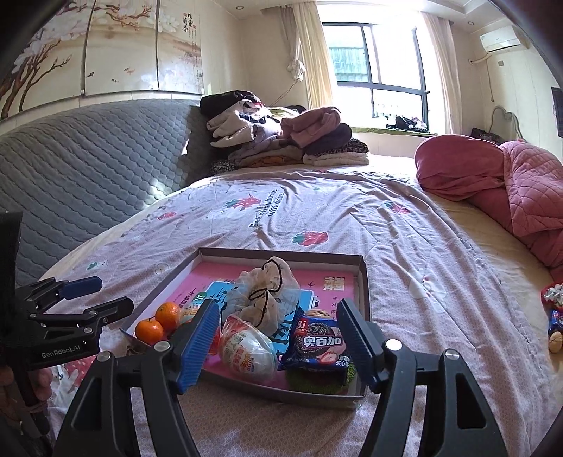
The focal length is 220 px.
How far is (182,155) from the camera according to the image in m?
1.093

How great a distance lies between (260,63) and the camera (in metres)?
2.060

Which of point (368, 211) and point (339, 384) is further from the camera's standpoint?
point (368, 211)

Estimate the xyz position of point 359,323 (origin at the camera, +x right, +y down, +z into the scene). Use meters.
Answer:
(0.035, 0.034, 0.086)

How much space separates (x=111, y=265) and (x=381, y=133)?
9.609ft

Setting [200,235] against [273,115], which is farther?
[273,115]

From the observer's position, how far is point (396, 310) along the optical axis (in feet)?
0.819

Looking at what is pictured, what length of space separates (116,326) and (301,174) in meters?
0.823

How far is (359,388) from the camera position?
0.500 ft

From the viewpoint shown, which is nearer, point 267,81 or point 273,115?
point 273,115

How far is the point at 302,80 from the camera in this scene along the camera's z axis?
6.804 feet

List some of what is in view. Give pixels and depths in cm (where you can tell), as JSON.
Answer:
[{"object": "shallow grey tray", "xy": [364, 281]}, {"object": "blue cookie packet", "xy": [317, 343], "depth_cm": 17.8}, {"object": "pink quilt", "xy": [510, 183]}, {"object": "strawberry-print bedsheet", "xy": [405, 246], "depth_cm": 37.1}, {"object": "drawstring cloth pouch", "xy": [264, 299], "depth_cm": 24.2}]

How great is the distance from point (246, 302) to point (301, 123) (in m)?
1.146

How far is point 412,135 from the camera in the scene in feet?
6.967

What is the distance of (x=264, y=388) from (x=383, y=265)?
0.278 meters

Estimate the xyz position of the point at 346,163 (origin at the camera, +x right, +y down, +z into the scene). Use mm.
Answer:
(374, -457, 1102)

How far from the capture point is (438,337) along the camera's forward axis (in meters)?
0.182

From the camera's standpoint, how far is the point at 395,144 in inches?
89.21
